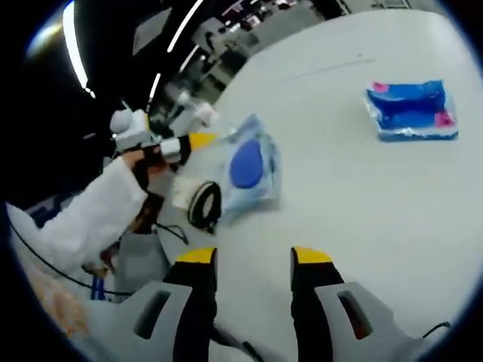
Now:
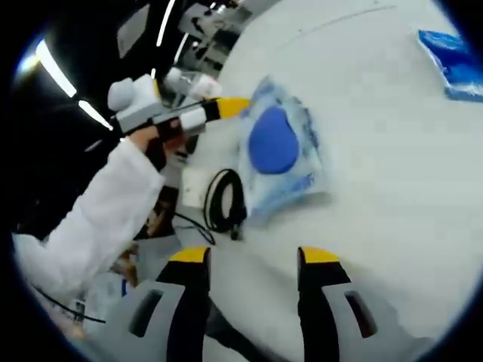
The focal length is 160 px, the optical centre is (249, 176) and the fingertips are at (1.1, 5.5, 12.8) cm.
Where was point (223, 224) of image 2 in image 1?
[201, 222]
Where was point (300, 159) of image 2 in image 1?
[262, 179]
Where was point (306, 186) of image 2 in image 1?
[261, 196]
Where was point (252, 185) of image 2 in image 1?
[228, 195]
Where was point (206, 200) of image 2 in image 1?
[191, 204]
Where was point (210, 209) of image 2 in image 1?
[193, 211]
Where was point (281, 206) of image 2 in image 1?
[244, 210]
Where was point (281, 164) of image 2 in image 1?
[250, 181]
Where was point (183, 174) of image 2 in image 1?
[174, 181]
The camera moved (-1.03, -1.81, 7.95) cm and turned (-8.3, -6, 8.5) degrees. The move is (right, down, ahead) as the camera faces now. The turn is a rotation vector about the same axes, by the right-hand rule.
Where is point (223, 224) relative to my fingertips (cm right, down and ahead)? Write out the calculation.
In image 1: (201, 222)
Lens distortion: too large to triangulate
Depth by eye: about 23.4 cm
Right of the camera: about -4.1 cm
Down from the camera: about 7.2 cm
From the fingertips = (right, down, depth) - fingertips = (-4.1, 7.2, 23.4) - (1.1, 5.5, 12.8) = (-5.2, 1.7, 10.6) cm
Between the fingers? no
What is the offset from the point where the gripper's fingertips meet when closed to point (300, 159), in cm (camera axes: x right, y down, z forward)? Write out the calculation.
In image 1: (262, 179)
Lens distortion: too large to triangulate
Depth by eye: about 16.2 cm
Right of the camera: about 5.4 cm
Down from the camera: about -1.8 cm
From the fingertips = (right, down, depth) - fingertips = (5.4, -1.8, 16.2) - (1.1, 5.5, 12.8) = (4.3, -7.3, 3.4) cm
Between the fingers? no
